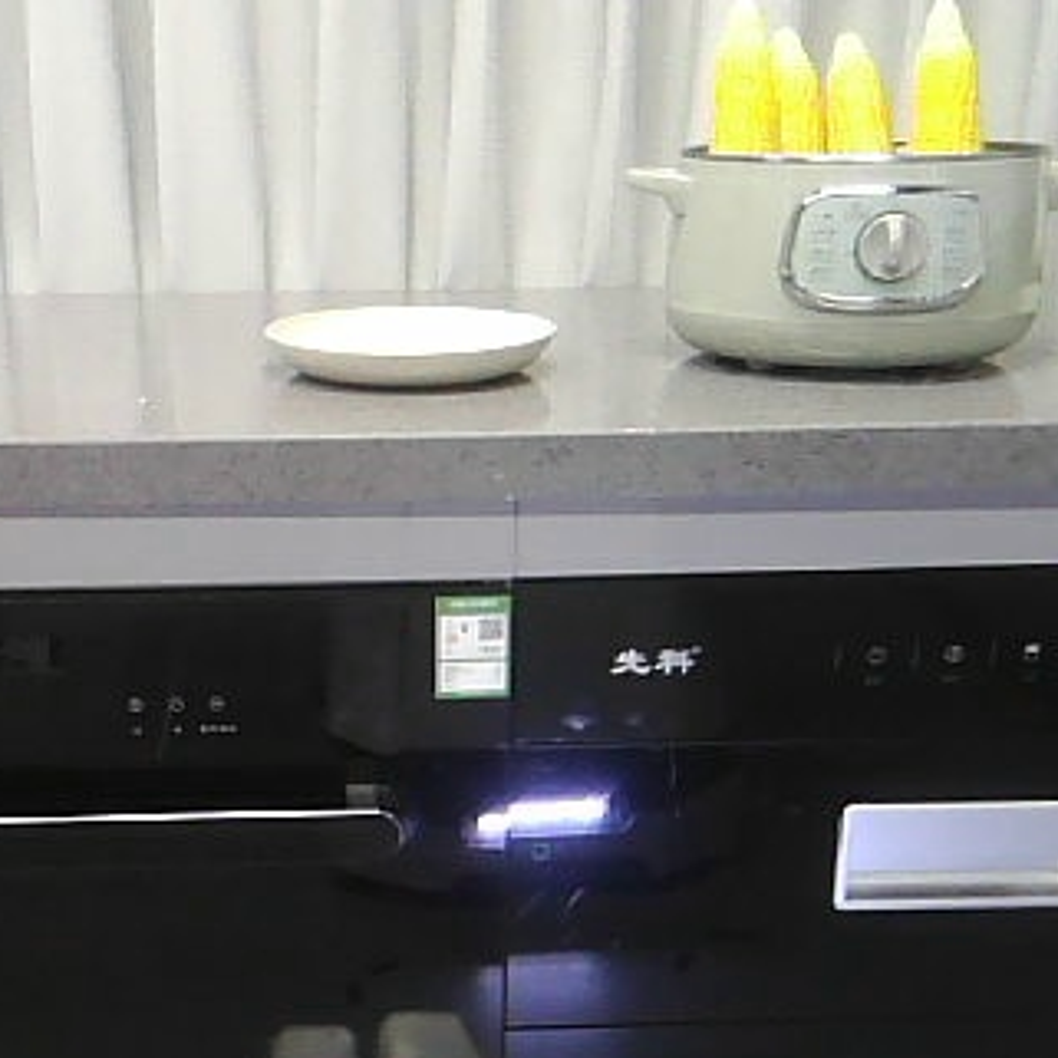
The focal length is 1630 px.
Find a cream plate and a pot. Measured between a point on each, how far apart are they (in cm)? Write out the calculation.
Cream plate: pixel (499, 344), depth ≈ 111.9 cm
Pot: pixel (812, 262), depth ≈ 99.8 cm
Difference across the image ≈ 18.2 cm
Depth difference = 111.9 - 99.8 = 12.1 cm
Total distance = √(difference across the image² + depth difference²) = √(18.2² + 12.1²) = 21.9 cm
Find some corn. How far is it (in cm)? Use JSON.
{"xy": [855, 100], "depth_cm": 113.9}
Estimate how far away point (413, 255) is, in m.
1.503
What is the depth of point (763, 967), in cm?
106.8
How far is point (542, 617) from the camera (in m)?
0.971
